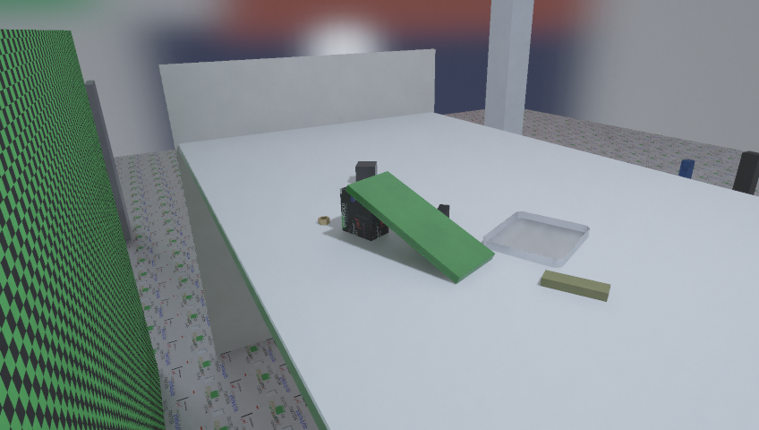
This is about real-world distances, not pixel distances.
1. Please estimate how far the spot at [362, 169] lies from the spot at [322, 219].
22.1 centimetres
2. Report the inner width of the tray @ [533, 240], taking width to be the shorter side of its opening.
12.7 centimetres
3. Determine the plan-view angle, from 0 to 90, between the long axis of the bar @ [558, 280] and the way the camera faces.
58°
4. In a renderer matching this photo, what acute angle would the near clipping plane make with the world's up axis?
22°
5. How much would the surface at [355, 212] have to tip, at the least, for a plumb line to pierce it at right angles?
90°
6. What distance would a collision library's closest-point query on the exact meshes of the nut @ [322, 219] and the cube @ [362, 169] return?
21.0 centimetres
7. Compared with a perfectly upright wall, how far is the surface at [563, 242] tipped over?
90°
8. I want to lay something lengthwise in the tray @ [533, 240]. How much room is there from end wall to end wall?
14.8 centimetres
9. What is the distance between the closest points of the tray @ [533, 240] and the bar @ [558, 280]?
3.6 centimetres
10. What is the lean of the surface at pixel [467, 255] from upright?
67°
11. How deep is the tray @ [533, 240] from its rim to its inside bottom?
1.3 centimetres
